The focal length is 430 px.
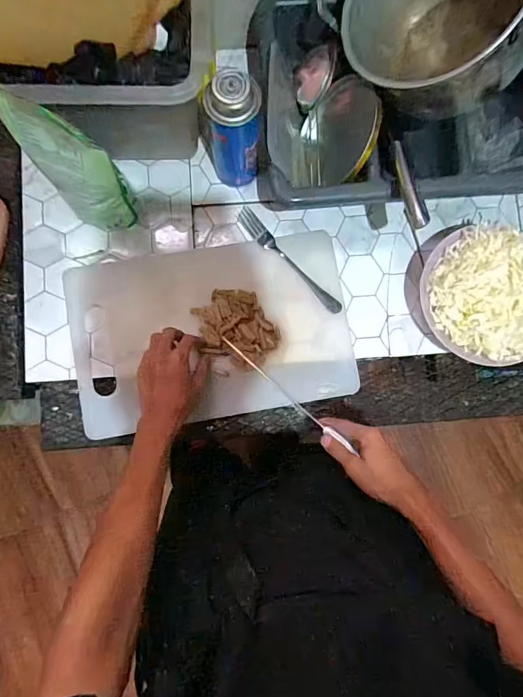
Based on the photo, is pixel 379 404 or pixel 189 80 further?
pixel 379 404

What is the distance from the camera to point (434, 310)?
602 mm

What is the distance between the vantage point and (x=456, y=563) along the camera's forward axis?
40.6 cm

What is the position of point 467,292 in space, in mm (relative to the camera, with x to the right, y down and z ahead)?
(279, -75, 577)

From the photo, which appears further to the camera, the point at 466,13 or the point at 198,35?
the point at 466,13

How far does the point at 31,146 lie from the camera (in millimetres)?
492

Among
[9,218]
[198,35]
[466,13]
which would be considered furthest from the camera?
[9,218]

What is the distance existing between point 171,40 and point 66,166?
0.223 meters

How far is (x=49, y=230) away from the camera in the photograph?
2.090 ft

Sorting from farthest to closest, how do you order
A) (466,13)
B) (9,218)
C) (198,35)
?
1. (9,218)
2. (466,13)
3. (198,35)

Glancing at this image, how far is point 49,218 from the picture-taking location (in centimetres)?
63.8

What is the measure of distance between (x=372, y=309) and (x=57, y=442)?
0.499m

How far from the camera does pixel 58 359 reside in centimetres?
62.2

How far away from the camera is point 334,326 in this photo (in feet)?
2.072

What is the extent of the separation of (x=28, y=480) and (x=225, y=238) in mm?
1157

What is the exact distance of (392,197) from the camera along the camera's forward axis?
55.3 centimetres

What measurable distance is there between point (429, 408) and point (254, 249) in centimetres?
35.3

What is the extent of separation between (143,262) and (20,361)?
22.8 centimetres

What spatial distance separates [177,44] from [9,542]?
144.9 cm

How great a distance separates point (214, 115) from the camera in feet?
1.653

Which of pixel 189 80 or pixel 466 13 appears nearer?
pixel 189 80

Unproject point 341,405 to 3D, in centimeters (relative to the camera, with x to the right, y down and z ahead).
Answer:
(11.6, 8.3, 62.4)

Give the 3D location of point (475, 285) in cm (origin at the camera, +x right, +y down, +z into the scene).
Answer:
(28.7, -8.5, 57.3)
